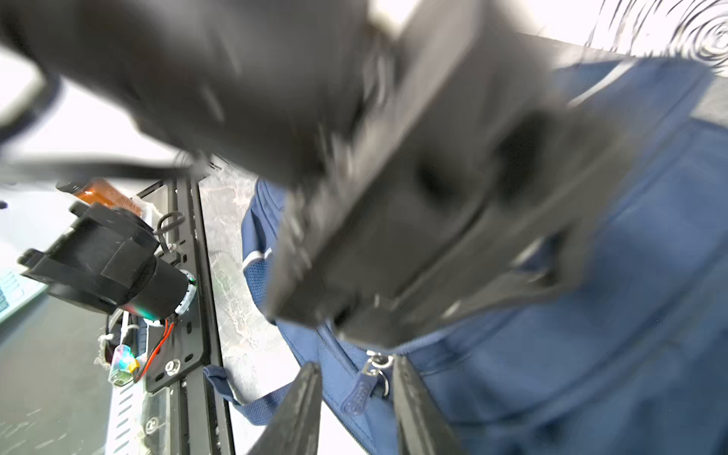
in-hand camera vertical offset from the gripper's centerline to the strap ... Down by 17.4 centimetres
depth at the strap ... 24.6 centimetres
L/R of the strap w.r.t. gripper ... Left
